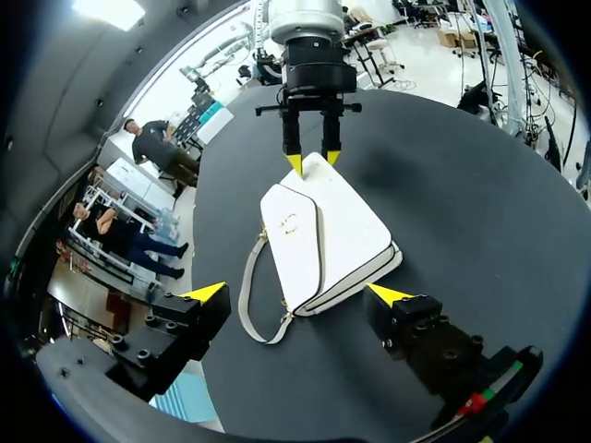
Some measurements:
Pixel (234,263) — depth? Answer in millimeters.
It's about 375 mm away.
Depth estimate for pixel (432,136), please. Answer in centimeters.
Depth: 24.8 cm.
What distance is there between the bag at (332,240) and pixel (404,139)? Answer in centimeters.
23.3 cm or so.
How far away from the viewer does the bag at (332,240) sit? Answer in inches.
Approximately 7.9 in.
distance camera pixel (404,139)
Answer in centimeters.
Maybe 28.1 cm.
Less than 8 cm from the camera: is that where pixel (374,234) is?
No
